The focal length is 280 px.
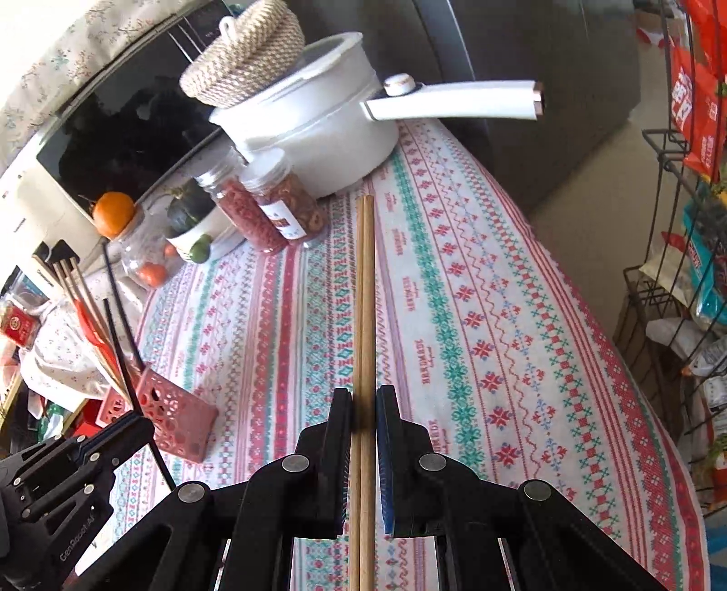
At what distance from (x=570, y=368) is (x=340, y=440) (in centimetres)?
19.6

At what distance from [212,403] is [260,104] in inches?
13.44

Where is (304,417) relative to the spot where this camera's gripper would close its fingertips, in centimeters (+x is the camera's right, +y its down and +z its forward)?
(-5.5, 6.3, 15.3)

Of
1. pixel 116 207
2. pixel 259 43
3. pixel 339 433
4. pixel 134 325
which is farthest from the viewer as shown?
pixel 134 325

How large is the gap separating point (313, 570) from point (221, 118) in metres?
0.493

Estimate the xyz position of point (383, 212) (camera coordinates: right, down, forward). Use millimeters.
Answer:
(23, -113, 393)

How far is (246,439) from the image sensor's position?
0.290m

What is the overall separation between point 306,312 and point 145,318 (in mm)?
355

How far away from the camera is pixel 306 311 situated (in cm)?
35.4

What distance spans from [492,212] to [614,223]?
20.37 inches

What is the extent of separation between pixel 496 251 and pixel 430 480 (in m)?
0.266

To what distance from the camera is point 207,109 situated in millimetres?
503

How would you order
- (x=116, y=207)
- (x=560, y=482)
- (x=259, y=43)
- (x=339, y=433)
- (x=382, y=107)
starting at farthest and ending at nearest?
1. (x=116, y=207)
2. (x=382, y=107)
3. (x=259, y=43)
4. (x=560, y=482)
5. (x=339, y=433)

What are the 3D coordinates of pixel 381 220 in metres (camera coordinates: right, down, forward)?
(0.019, -0.101, 0.388)

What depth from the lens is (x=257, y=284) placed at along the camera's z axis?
16.30 inches

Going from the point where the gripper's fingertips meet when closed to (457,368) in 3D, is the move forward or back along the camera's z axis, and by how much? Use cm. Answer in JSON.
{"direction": "forward", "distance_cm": 12.2}

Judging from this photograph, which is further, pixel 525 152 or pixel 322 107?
pixel 525 152

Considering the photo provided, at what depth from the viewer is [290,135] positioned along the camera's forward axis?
1.159 ft

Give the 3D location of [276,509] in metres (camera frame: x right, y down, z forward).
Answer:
(-0.019, 0.044, 0.060)

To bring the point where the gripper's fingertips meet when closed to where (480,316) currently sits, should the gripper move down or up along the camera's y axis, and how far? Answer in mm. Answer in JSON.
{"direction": "up", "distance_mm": 27}

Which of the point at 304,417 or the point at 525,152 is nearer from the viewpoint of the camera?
the point at 304,417

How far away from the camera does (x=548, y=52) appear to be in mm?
425

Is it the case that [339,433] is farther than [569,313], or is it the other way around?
[569,313]

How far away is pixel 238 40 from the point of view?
0.848 feet

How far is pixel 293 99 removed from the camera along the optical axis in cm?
31.8

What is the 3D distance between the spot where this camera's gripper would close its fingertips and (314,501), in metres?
0.062

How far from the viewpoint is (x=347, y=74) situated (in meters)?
0.326
